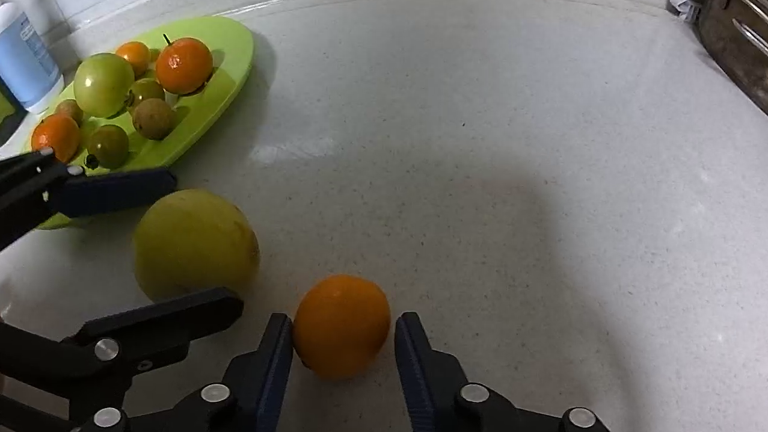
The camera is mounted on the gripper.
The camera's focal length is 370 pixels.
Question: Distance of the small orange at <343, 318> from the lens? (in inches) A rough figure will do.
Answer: 4

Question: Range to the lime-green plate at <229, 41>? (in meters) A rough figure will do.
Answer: 0.24

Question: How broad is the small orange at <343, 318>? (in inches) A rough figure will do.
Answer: 1

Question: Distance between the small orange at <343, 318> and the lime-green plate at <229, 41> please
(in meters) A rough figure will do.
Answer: 0.23

